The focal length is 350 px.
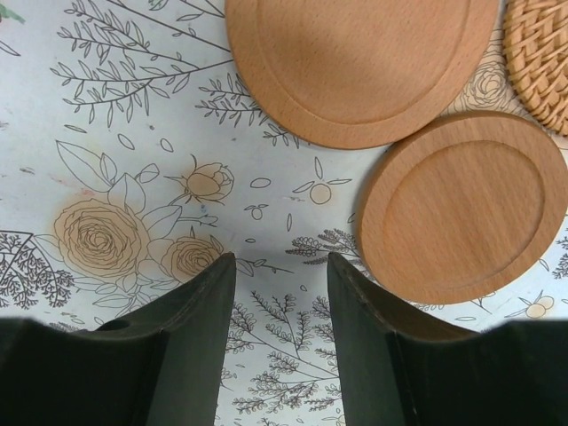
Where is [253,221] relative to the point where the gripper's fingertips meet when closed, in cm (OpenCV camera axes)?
(-1.2, -1.7, 0.2)

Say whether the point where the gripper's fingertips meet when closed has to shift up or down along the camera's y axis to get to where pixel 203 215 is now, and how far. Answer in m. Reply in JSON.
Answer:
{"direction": "up", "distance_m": 0.020}

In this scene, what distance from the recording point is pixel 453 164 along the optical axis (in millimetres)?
137

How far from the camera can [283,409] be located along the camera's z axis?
20.5cm

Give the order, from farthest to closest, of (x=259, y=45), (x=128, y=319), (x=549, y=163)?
(x=549, y=163), (x=259, y=45), (x=128, y=319)

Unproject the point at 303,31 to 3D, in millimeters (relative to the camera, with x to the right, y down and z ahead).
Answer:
(7, -62, 116)

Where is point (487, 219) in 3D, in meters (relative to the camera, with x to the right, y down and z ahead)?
(0.088, 0.001, 0.149)

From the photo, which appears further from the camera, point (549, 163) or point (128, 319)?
point (549, 163)

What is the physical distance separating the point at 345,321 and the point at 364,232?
2.03 inches

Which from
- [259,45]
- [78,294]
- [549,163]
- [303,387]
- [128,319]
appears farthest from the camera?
[303,387]

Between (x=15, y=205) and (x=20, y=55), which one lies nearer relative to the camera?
(x=20, y=55)

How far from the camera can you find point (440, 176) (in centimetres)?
13.9

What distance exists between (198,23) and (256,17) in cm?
2.1

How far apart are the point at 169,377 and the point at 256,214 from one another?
91mm

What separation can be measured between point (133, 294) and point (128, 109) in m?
0.086

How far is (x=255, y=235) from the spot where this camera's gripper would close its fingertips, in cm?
1.7

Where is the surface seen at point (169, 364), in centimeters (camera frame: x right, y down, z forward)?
(-2.2, 2.8, 6.5)

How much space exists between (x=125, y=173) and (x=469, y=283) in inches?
6.33

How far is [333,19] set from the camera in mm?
114

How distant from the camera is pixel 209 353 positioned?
100mm

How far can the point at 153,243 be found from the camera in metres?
0.154

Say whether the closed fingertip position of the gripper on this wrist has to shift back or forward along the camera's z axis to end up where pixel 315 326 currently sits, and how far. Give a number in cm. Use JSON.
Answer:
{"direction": "forward", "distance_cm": 2.9}

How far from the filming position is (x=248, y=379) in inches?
7.59

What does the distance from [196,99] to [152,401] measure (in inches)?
4.04

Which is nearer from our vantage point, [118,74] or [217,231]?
[118,74]

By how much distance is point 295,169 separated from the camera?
14.2 centimetres

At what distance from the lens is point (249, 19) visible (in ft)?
0.371
